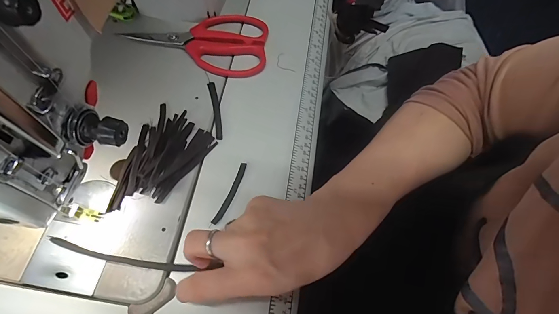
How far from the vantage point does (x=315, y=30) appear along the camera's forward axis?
412 millimetres

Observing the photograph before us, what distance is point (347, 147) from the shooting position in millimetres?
1149

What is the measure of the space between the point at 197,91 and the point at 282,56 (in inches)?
4.56

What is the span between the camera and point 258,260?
8.46 inches

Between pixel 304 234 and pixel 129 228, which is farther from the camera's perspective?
pixel 129 228

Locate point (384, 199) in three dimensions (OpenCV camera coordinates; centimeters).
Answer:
(8.6, 3.5, 25.2)

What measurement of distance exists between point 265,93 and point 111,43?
194mm

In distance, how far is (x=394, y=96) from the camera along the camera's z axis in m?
0.68

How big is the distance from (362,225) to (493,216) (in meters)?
0.10

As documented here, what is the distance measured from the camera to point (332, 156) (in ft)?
3.84

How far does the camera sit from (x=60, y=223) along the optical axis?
0.28 meters

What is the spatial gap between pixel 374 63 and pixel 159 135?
0.56m

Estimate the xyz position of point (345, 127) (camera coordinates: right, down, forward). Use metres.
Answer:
(0.239, -0.107, 1.102)

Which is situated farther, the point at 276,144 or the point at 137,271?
the point at 276,144

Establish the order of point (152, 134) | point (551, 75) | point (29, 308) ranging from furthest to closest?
point (152, 134) > point (29, 308) > point (551, 75)

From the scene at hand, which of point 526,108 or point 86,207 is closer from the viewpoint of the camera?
point 526,108

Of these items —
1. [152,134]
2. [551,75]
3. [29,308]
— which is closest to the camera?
[551,75]

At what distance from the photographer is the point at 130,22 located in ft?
1.27

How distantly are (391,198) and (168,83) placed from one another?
0.890ft

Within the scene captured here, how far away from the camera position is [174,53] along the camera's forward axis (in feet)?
1.23

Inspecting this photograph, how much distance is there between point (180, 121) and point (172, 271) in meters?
0.15

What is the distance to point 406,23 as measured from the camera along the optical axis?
705mm

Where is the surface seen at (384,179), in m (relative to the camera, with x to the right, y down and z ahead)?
(0.087, 0.019, 0.254)
